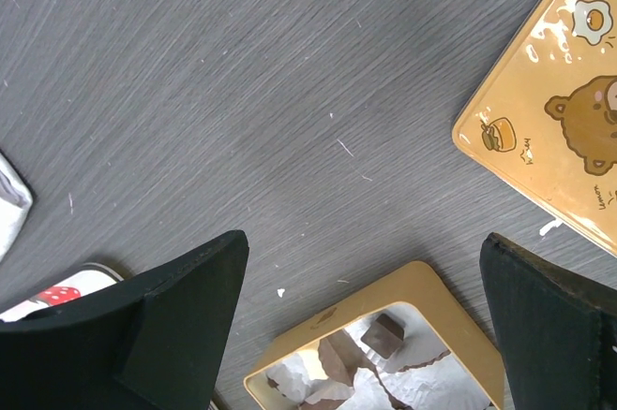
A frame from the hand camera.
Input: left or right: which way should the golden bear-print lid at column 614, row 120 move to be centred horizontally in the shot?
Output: Left
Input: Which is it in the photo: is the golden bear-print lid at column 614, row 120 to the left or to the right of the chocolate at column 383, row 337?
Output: Right
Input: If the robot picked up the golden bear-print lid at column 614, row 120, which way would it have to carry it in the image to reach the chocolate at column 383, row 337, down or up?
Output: Down
